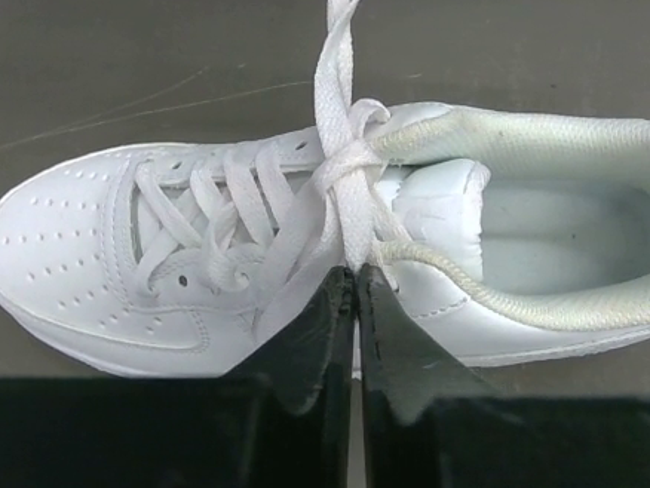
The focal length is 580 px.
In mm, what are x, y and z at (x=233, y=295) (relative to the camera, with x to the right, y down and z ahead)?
(-29, 16, 189)

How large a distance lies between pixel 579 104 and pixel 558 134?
4.10 inches

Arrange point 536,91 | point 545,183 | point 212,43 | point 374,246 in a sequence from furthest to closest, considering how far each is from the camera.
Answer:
point 212,43 > point 536,91 > point 545,183 > point 374,246

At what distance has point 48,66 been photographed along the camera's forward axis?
0.30 metres

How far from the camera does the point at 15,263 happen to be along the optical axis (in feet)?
0.74

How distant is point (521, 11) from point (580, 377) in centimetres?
17.4

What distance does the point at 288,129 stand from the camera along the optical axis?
0.908ft

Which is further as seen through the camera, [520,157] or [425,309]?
[520,157]

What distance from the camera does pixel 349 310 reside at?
114 mm

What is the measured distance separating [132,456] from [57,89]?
0.995 feet

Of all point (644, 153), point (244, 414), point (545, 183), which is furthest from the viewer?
point (545, 183)

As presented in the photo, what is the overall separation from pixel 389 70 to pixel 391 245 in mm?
152

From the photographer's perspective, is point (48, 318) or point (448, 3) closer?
point (48, 318)

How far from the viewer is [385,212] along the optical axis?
0.503ft

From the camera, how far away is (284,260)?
0.17 m

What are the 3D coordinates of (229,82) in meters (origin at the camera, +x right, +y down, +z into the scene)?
(-0.047, -0.080, 0.284)

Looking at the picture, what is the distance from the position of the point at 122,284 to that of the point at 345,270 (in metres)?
0.10

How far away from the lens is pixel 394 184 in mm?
164

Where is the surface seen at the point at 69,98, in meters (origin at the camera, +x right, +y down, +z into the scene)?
(-0.129, -0.073, 0.293)

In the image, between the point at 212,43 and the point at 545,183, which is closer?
the point at 545,183

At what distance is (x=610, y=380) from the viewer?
24.3 cm

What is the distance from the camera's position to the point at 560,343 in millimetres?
169

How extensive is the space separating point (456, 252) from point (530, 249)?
0.280 ft
